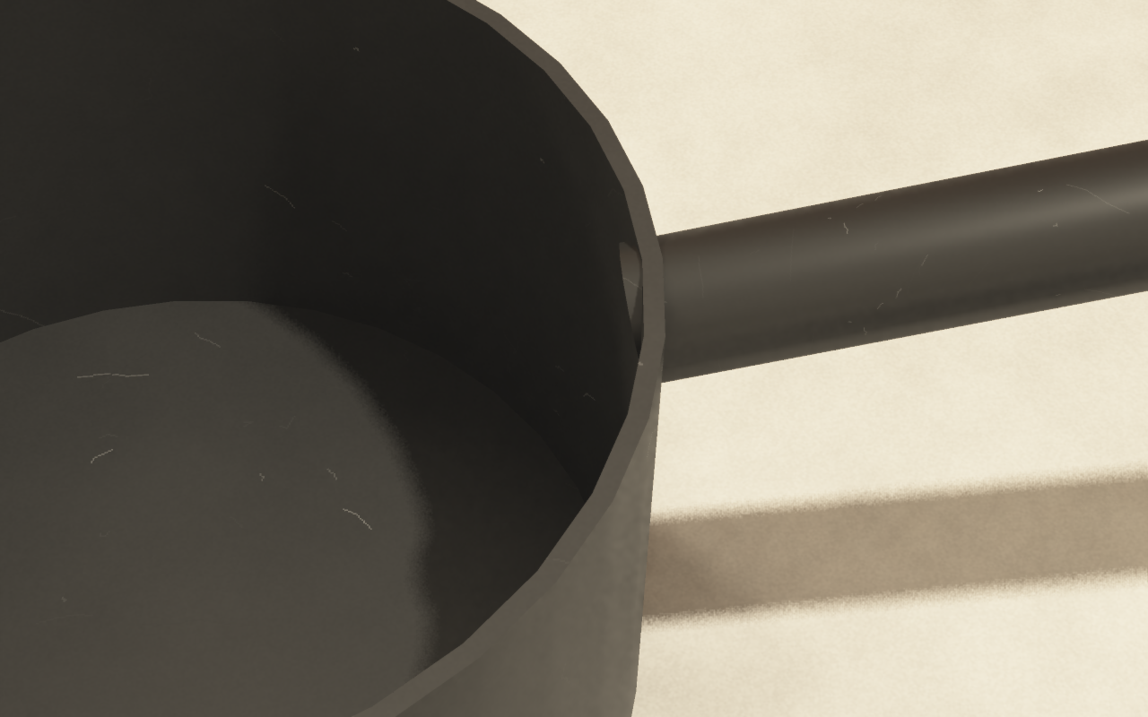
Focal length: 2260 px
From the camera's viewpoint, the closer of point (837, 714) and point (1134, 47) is point (837, 714).
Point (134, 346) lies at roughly 435 mm from the camera.
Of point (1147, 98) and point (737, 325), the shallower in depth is point (737, 325).
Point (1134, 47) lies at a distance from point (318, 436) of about 202 mm.
